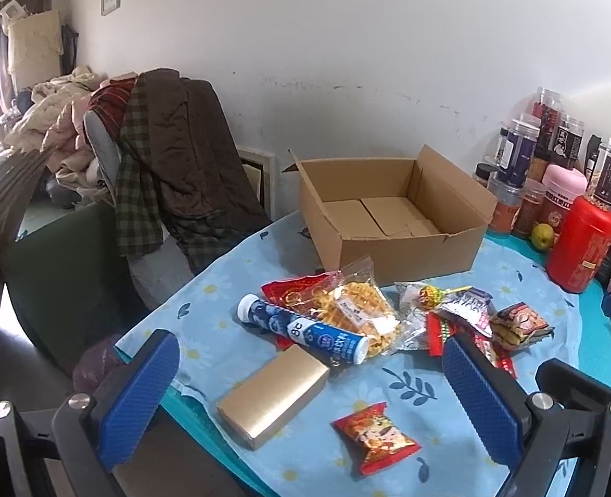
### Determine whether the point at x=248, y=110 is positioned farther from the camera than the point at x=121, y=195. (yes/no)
Yes.

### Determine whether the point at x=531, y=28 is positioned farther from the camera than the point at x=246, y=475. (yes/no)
Yes.

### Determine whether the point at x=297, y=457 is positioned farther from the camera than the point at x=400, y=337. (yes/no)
No.

